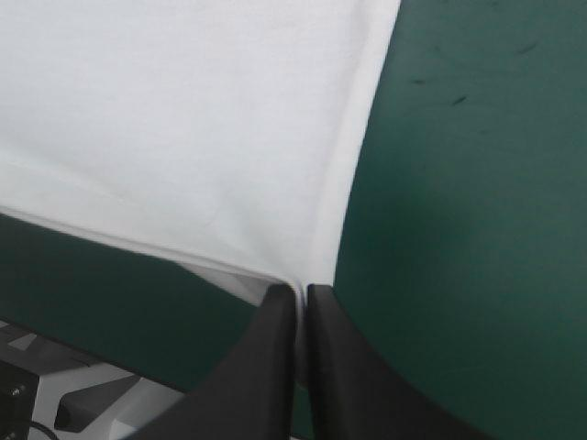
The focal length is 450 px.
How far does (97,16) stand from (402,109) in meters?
0.151

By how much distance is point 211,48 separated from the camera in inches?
8.36

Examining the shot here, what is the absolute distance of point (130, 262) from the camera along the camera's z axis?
234 mm

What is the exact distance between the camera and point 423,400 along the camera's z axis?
0.229 feet

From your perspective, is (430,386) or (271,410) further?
(430,386)

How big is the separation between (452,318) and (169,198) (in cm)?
14.4

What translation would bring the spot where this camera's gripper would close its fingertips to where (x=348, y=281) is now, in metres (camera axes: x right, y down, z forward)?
(0.025, 0.007, 0.092)

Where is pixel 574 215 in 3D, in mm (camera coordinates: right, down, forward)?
(119, 7, 193)

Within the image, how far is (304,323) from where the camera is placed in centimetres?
10.7

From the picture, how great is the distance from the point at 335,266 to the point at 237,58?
108 mm

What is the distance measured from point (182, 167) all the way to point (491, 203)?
0.142m

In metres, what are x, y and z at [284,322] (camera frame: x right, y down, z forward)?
(-0.002, 0.026, 0.097)

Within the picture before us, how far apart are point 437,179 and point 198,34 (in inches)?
5.05

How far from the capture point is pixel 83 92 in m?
0.223

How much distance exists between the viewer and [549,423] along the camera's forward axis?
0.206 m

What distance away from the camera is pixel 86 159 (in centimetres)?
22.5

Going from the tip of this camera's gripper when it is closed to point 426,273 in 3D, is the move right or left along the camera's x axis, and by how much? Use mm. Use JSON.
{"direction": "right", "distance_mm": 60}

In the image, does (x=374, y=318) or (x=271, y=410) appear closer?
(x=271, y=410)

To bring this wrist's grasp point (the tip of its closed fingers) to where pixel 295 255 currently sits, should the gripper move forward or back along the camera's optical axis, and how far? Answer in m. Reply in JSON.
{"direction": "forward", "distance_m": 0.090}

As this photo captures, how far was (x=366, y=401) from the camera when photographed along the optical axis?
2.70 inches

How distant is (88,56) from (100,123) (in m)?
0.033

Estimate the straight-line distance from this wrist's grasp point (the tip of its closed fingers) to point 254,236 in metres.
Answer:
0.095

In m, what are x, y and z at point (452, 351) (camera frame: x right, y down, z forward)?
(0.074, 0.070, 0.210)

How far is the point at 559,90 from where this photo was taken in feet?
0.617

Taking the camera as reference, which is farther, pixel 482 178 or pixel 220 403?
pixel 482 178
